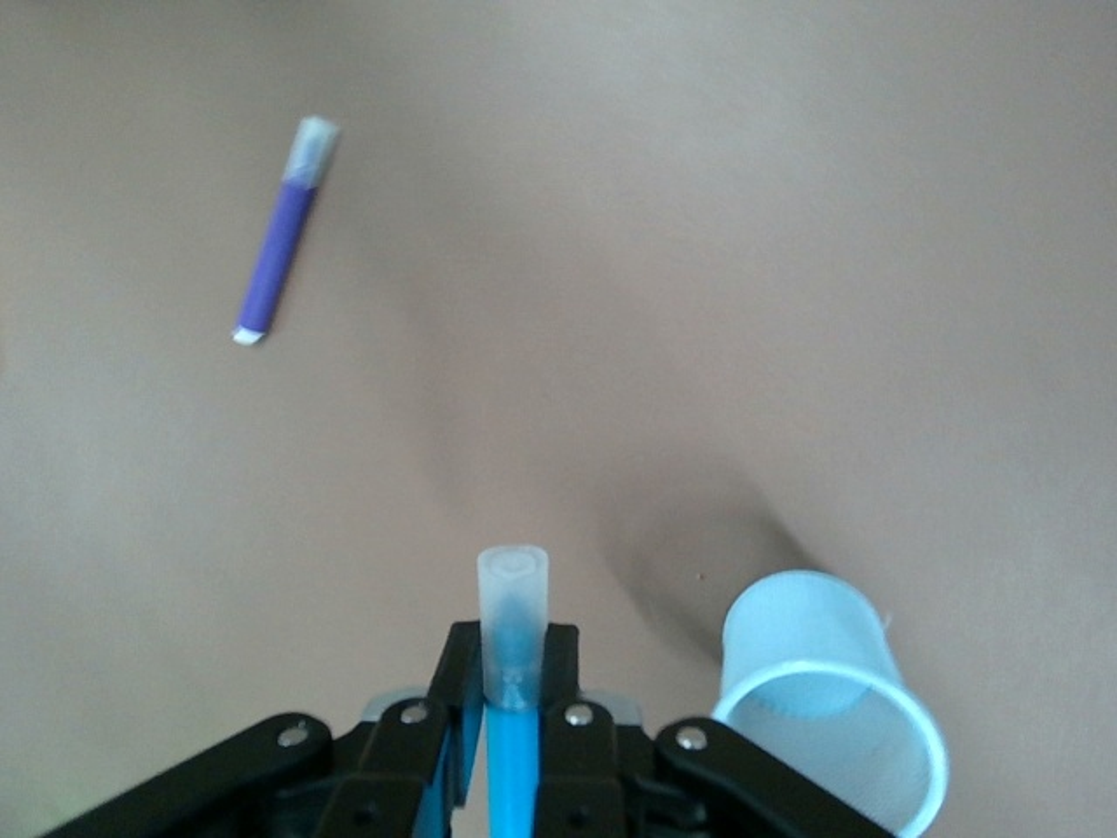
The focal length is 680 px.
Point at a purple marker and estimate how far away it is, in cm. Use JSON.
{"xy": [316, 138], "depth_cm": 36.4}
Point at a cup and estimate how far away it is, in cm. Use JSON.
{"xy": [812, 685], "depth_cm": 35.3}
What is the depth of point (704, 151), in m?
0.324
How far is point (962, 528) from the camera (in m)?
0.324
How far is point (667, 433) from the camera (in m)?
0.352
